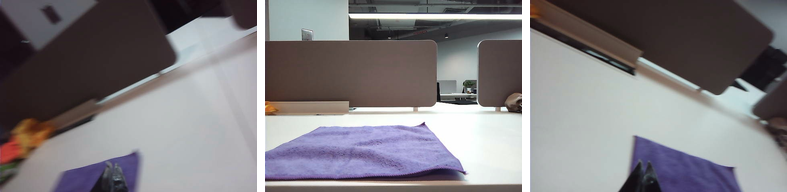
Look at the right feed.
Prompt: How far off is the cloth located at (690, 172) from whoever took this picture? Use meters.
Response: 0.394 metres

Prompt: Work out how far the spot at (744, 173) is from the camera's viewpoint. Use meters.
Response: 0.507 metres

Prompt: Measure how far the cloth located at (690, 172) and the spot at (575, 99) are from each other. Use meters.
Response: 0.288 metres

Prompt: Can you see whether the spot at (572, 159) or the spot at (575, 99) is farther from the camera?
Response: the spot at (575, 99)

